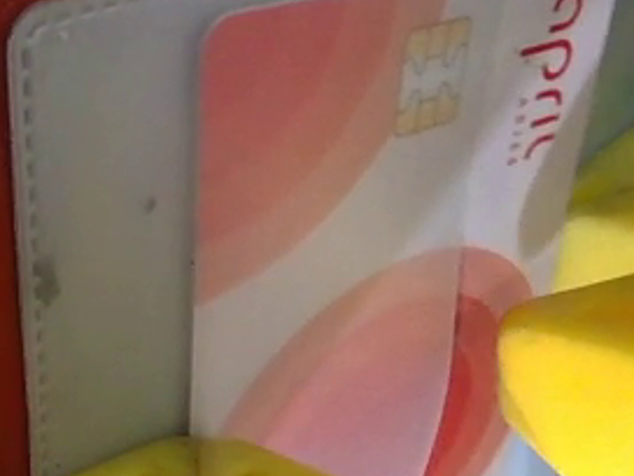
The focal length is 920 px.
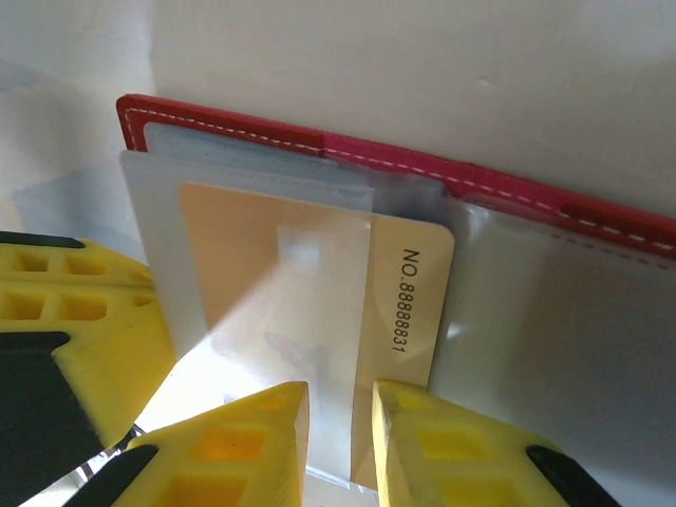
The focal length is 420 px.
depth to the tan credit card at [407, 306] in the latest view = 0.077 metres
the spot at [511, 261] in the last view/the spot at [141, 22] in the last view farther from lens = The spot at [141, 22] in the last view
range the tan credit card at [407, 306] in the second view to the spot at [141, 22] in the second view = 0.084 metres
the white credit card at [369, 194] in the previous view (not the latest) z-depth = 0.092 metres
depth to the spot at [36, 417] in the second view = 0.090 metres
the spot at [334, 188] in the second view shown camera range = 0.072 metres
